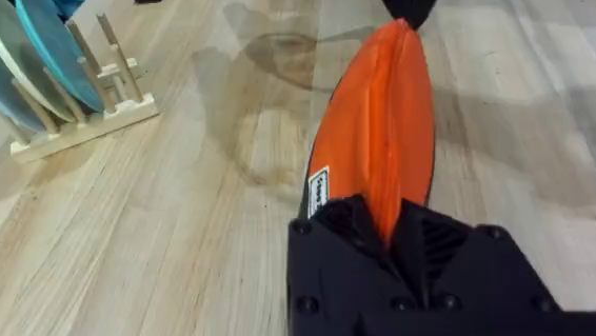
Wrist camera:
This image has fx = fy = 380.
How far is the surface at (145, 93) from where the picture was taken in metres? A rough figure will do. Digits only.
0.38
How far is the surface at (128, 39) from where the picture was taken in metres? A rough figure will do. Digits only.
0.44
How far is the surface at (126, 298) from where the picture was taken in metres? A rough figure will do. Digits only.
0.25
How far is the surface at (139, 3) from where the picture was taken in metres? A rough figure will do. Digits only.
0.49
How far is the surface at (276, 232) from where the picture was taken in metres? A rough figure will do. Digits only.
0.28
